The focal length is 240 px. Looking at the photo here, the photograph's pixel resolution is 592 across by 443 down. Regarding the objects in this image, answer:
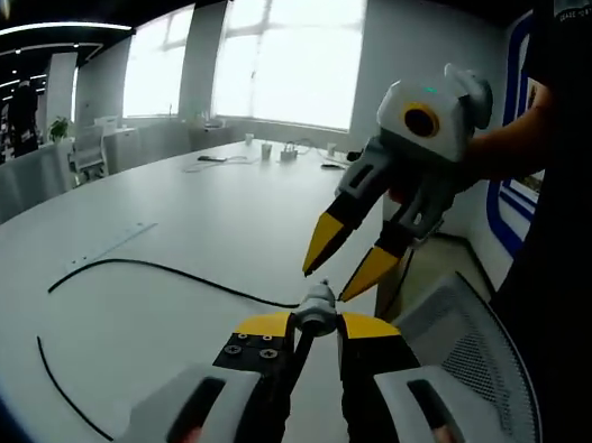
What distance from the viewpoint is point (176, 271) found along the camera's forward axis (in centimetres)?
42.8

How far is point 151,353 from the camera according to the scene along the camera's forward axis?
0.839 feet

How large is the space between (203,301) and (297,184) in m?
0.725

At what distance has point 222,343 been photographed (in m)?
0.304

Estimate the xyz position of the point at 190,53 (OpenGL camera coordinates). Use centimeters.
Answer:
(-156.6, 233.4, -250.3)

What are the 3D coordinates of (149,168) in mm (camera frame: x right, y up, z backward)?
(-751, 254, -1028)

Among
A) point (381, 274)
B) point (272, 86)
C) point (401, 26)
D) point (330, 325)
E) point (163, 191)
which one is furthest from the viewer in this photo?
point (272, 86)

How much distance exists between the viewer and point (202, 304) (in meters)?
0.367

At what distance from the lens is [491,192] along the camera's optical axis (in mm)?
1635

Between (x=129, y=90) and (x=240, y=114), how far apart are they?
110.29 inches

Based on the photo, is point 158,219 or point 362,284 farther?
point 158,219

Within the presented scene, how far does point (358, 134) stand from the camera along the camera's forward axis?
2.208 m

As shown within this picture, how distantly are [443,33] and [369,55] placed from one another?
85.8 centimetres

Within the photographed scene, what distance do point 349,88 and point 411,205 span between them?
2400 millimetres

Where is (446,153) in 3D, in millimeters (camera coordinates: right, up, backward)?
(109, 49, -143)

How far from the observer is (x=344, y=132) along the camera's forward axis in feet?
7.419

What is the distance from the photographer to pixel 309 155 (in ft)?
5.474

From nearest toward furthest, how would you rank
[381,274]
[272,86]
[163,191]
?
1. [381,274]
2. [163,191]
3. [272,86]

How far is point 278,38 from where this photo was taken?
2.119 meters

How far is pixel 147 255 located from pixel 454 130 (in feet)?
1.861

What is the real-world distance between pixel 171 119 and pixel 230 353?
379.0cm

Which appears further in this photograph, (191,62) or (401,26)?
(191,62)
